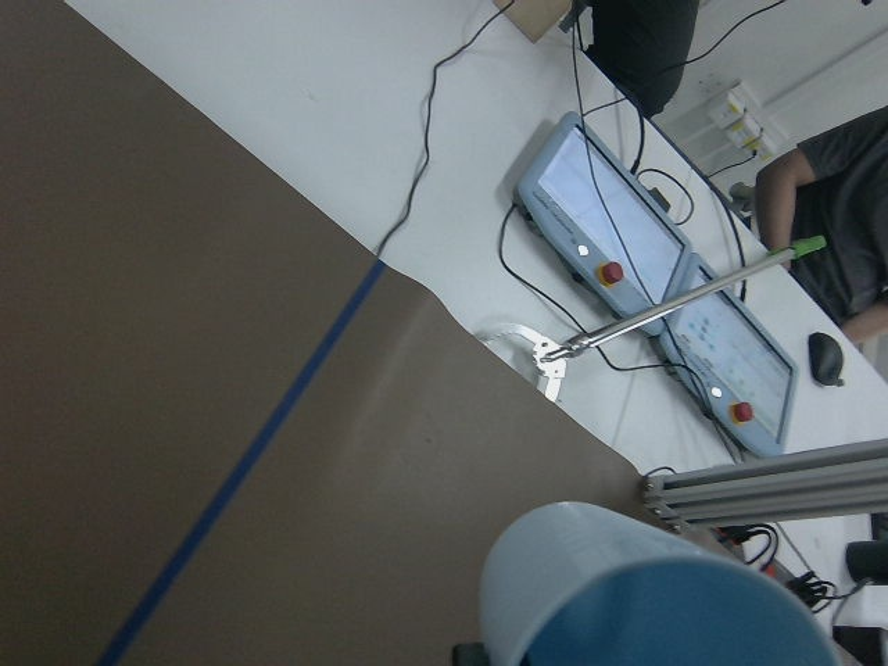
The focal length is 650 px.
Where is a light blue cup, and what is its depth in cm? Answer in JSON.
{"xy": [587, 586], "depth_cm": 14.3}
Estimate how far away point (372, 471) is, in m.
0.517
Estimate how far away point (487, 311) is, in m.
0.784
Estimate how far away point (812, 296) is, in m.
1.604
